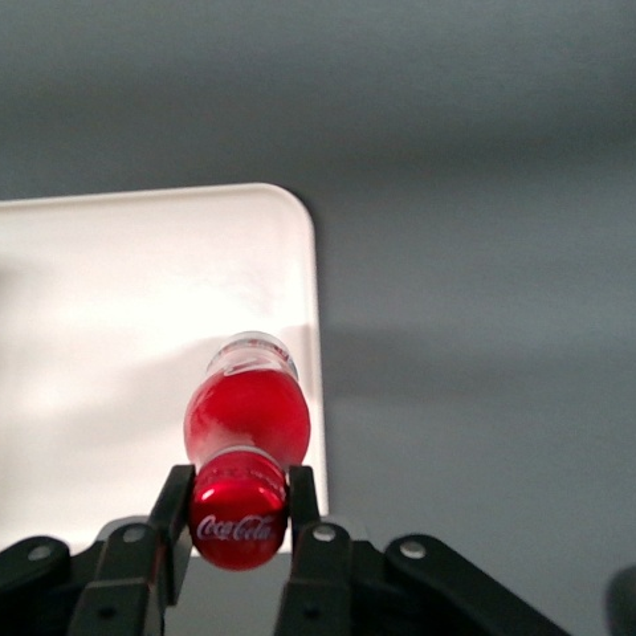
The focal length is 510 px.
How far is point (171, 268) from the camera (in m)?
0.35
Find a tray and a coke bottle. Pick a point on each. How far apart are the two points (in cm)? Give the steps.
Tray: pixel (92, 308), depth ~ 35.6 cm
Coke bottle: pixel (248, 427), depth ~ 17.0 cm
Offset across the image ~ 12.4 cm
Depth offset = 35.6 - 17.0 = 18.6 cm
Straight-line distance = sqrt(offset across the image**2 + depth offset**2) = sqrt(12.4**2 + 18.6**2) = 22.4 cm
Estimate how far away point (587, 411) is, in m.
0.36
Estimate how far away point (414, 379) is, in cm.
35.9
